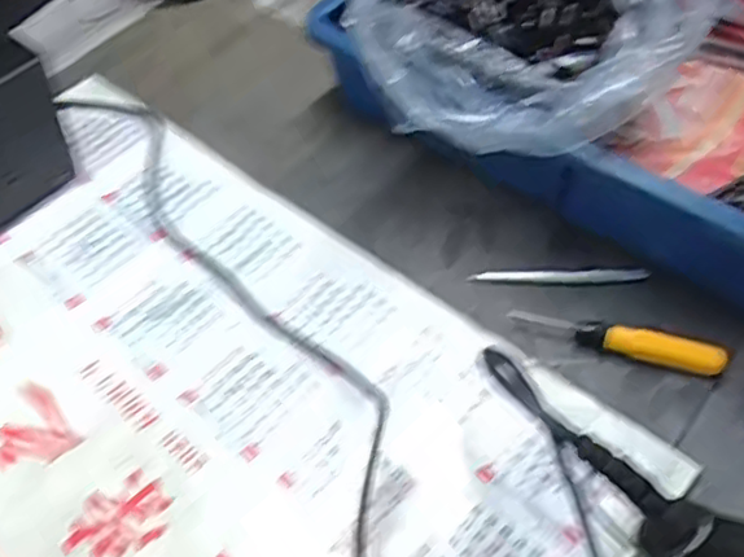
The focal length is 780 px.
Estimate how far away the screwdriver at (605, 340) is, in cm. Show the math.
Edge pixels: (510, 311), (726, 366)
True size across the line of sight ≈ 13.0 cm
Size in the image = √((726 - 510)² + (366 - 311)²) = 223 px
Distance from the camera = focal length · true size / size in the image = 780 · 13.0 / 223 = 45.5 cm
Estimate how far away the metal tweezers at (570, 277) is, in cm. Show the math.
Edge pixels: (467, 279), (649, 275)
True size across the line of sight ≈ 11.5 cm
Size in the image = √((649 - 467)² + (279 - 275)²) = 182 px
Distance from the camera = focal length · true size / size in the image = 780 · 11.5 / 182 = 49.3 cm
